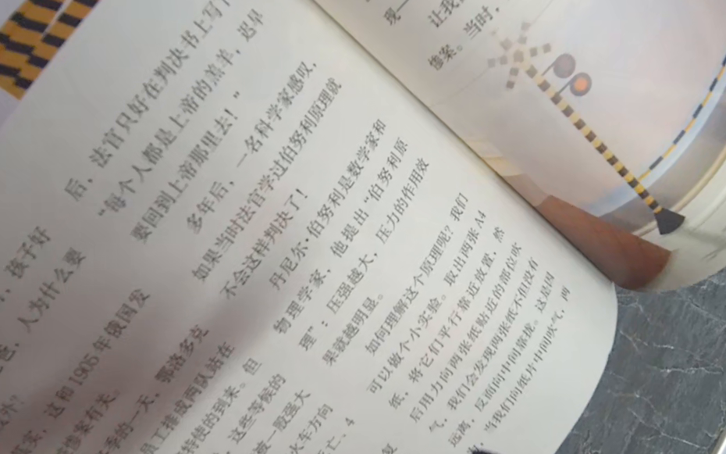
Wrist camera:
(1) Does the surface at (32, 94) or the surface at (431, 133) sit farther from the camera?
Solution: the surface at (431, 133)
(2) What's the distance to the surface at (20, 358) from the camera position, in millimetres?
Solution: approx. 135 mm
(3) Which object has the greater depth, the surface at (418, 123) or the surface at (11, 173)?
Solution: the surface at (418, 123)
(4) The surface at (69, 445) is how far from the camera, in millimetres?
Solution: approx. 146 mm
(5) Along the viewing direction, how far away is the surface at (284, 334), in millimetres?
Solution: approx. 149 mm
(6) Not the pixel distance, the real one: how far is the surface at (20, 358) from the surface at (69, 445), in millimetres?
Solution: approx. 27 mm
